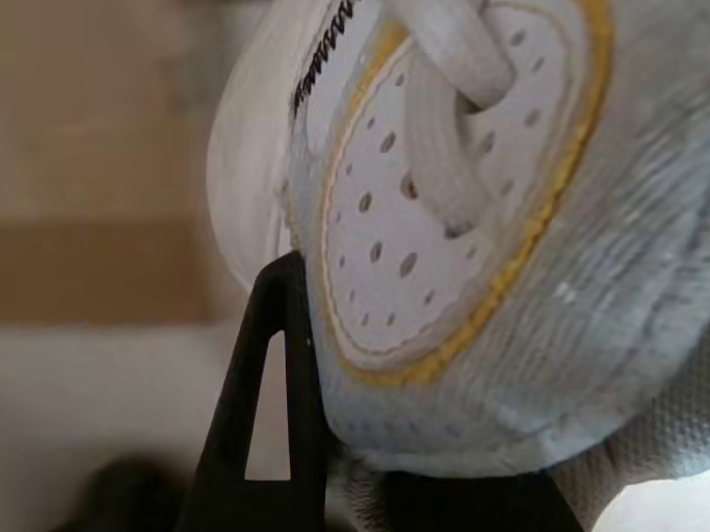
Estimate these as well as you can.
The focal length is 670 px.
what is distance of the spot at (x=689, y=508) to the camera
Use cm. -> Around 66.1 cm.
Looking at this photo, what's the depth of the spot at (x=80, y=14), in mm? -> It's 397 mm away.
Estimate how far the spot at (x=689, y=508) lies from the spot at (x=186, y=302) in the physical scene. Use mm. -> Around 531 mm.
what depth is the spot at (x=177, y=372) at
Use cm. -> I'd estimate 59.3 cm.
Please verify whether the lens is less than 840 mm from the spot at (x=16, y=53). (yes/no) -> yes
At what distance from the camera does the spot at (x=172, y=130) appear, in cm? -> It's roughly 44.0 cm from the lens.
